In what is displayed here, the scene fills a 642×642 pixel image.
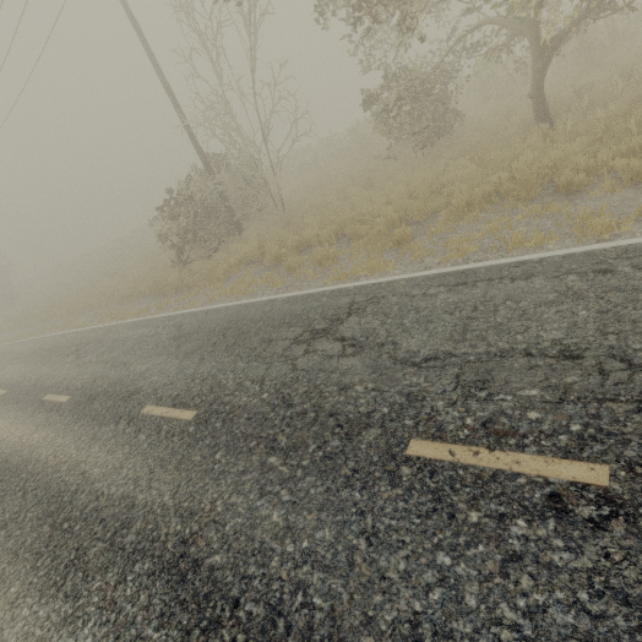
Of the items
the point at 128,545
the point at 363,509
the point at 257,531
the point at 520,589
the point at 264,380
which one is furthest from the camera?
the point at 264,380

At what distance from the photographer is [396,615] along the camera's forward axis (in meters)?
2.70

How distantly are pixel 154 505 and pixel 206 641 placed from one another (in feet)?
6.22

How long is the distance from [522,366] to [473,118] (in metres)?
13.7

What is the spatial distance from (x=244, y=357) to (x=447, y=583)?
4.80 metres

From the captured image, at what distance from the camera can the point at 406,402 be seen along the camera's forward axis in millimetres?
4275

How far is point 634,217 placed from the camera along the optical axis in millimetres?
5763

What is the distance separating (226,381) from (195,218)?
1072 cm

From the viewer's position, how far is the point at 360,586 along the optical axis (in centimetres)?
294

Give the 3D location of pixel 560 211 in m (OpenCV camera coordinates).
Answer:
(4.09, -1.89, 6.91)

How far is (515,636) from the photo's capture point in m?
2.37

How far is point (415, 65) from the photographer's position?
1219 cm

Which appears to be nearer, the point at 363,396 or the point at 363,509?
the point at 363,509

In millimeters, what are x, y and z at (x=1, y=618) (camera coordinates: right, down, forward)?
(-3556, 3301, 4245)

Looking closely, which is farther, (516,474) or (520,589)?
(516,474)

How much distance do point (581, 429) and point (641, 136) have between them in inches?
274

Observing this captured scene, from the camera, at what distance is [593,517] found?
8.84 feet

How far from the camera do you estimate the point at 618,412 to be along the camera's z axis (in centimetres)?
322

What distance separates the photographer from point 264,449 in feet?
15.1

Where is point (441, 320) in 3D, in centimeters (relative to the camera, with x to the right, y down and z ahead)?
(159, -1, 531)

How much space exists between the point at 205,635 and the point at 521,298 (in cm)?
480

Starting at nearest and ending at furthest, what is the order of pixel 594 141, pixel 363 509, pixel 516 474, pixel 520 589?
1. pixel 520 589
2. pixel 516 474
3. pixel 363 509
4. pixel 594 141

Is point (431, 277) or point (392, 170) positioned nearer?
point (431, 277)
